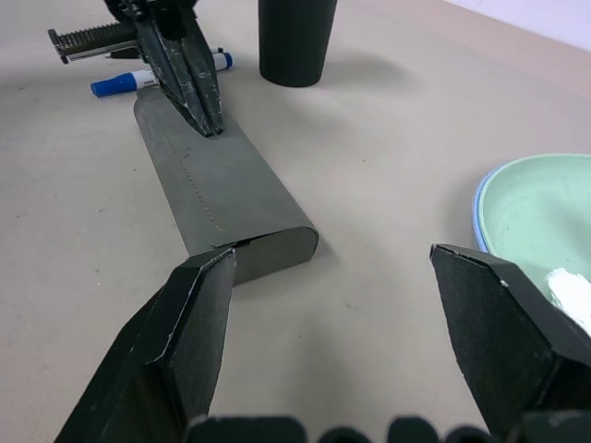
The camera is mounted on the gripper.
In this picture, how far from the camera is the case at 222,199?
[A] 0.77 m
[B] 0.35 m
[C] 0.16 m
[D] 0.08 m
C

In this picture, how far from the camera is the point at 311,306?
[A] 0.06 m
[B] 0.16 m
[C] 0.10 m
B

In this picture, how far from the camera is the point at 172,384?
[A] 0.03 m
[B] 0.06 m
B

In this picture, how far from the camera is the point at 303,187?
[A] 0.47 m
[B] 0.22 m
B

In this picture, how far from the camera is the point at 43,336?
[A] 0.25 m
[B] 0.46 m
[C] 0.82 m
[D] 0.14 m
D

